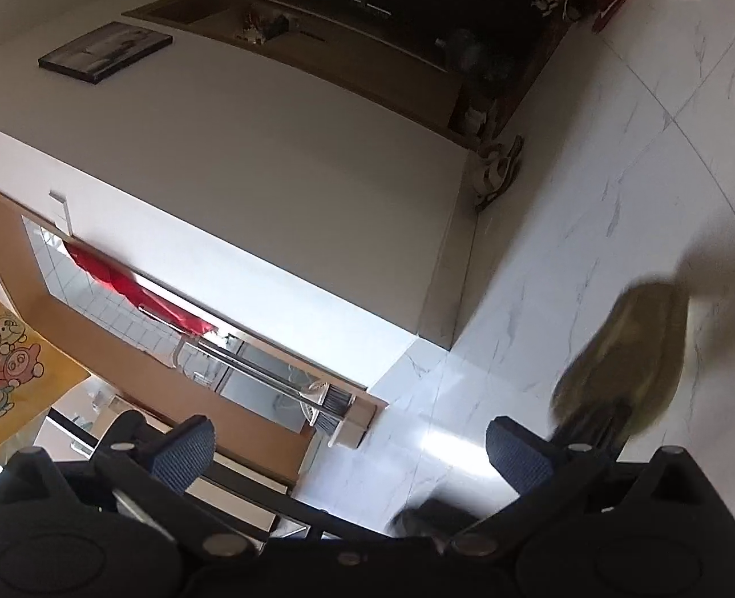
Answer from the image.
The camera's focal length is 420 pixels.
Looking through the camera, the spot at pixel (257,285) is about 1138 millimetres away.
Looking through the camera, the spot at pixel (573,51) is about 1088 millimetres away.
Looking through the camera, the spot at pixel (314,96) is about 1544 millimetres away.
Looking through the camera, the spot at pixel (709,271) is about 323 millimetres away.
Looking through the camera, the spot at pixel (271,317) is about 1227 millimetres away.
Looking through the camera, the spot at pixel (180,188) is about 1086 millimetres away.
